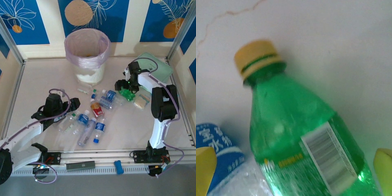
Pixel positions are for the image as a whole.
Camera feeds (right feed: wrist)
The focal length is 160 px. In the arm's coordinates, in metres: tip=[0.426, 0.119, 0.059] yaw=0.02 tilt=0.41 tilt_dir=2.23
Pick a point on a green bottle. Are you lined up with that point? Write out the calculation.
Green bottle: at (301, 139)
Where the gripper would land: (295, 155)
Offset right in the picture ≈ 0.007 m
Offset up in the picture ≈ 0.017 m
Picture right, in the arm's axes = (cos(yaw), sin(yaw)) = (cos(0.02), sin(0.02)) = (1.000, 0.020)
Picture up, in the arm's axes = (-sin(yaw), cos(yaw)) = (-0.020, 1.000)
Move = offset right * picture right + offset up * picture up = 0.007 * (1.000, 0.020) + 0.017 * (-0.020, 1.000) = (0.007, 0.017) m
New position = tip + move = (0.426, 0.119) + (0.007, 0.017) = (0.433, 0.136) m
Length of the move = sqrt(0.007^2 + 0.017^2) = 0.018 m
Lined up (within 0.02 m)? 0.018 < 0.02, so yes
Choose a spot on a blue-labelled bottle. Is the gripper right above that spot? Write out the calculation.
Blue-labelled bottle: at (208, 139)
Where the gripper would land: (295, 155)
Offset right in the picture ≈ -0.070 m
Offset up in the picture ≈ -0.001 m
Picture right, in the arm's axes = (cos(yaw), sin(yaw)) = (cos(0.02), sin(0.02)) = (1.000, 0.020)
Picture up, in the arm's axes = (-sin(yaw), cos(yaw)) = (-0.020, 1.000)
Move = offset right * picture right + offset up * picture up = -0.070 * (1.000, 0.020) + (-0.001) * (-0.020, 1.000) = (-0.070, -0.002) m
New position = tip + move = (0.426, 0.119) + (-0.070, -0.002) = (0.356, 0.117) m
Length of the move = sqrt((-0.070)^2 + (-0.002)^2) = 0.070 m
Lined up (within 0.02 m)? 0.070 >= 0.02, so no
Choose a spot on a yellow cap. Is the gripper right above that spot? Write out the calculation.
Yellow cap: at (257, 57)
Where the gripper would land: (295, 155)
Offset right in the picture ≈ -0.027 m
Offset up in the picture ≈ 0.058 m
Picture right, in the arm's axes = (cos(yaw), sin(yaw)) = (cos(0.02), sin(0.02)) = (1.000, 0.020)
Picture up, in the arm's axes = (-sin(yaw), cos(yaw)) = (-0.020, 1.000)
Move = offset right * picture right + offset up * picture up = -0.027 * (1.000, 0.020) + 0.058 * (-0.020, 1.000) = (-0.028, 0.057) m
New position = tip + move = (0.426, 0.119) + (-0.028, 0.057) = (0.398, 0.176) m
Length of the move = sqrt((-0.028)^2 + 0.057^2) = 0.064 m
Lined up (within 0.02 m)? 0.064 >= 0.02, so no
